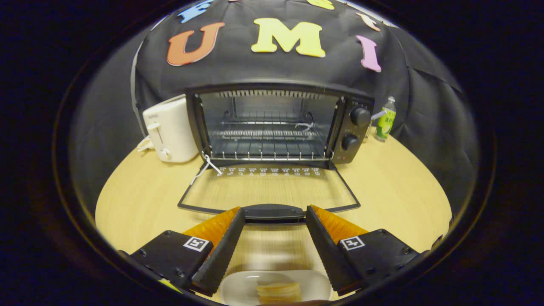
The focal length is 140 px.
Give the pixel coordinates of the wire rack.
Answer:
[267, 140]

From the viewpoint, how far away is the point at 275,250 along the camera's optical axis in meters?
0.143

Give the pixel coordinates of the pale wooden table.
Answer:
(395, 187)

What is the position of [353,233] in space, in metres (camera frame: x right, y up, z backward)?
(0.060, -0.065, -0.079)

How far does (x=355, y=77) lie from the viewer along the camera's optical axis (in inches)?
20.08

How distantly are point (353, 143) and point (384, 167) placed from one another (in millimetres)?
179

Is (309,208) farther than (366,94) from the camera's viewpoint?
No

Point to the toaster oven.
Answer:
[276,123]

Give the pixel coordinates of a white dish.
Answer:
(316, 284)

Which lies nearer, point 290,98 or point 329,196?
point 329,196

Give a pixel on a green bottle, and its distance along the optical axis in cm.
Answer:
[386,119], 37.6 cm

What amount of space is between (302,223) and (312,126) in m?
0.261

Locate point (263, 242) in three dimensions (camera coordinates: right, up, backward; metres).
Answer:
(-0.016, -0.128, -0.153)

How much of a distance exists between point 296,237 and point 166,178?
285 mm

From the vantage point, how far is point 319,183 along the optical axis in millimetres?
249

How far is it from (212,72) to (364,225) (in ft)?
2.477

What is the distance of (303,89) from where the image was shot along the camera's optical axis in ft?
0.597

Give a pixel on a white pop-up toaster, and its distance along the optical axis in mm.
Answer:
(168, 129), 216 mm

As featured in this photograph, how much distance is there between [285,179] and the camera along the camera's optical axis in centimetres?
25.7

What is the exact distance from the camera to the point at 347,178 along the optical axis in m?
0.261

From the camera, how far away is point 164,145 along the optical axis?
23.7 centimetres

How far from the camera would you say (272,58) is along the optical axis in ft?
1.479

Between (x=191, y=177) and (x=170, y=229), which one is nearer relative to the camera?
(x=170, y=229)
